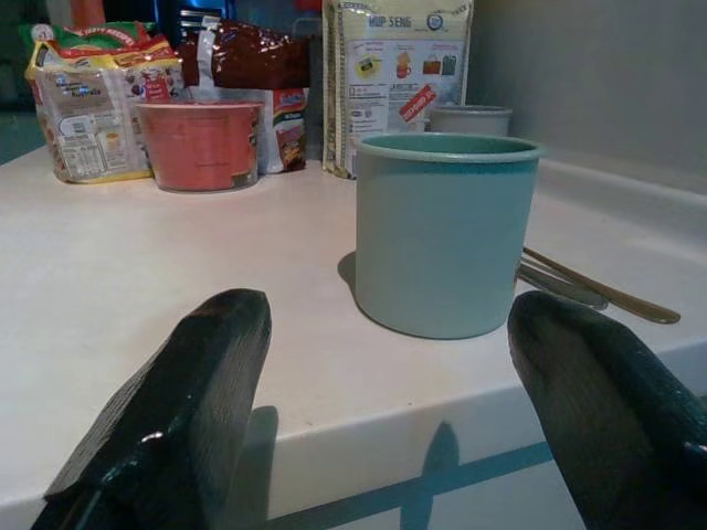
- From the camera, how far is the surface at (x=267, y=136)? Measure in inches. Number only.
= 20.5
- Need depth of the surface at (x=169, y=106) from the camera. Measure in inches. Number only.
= 16.0
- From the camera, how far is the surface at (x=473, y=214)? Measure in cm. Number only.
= 17.5
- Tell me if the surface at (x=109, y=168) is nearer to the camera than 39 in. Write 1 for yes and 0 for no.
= 1
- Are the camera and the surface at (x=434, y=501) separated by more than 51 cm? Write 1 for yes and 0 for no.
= 0
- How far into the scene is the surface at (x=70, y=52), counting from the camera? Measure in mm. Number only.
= 470
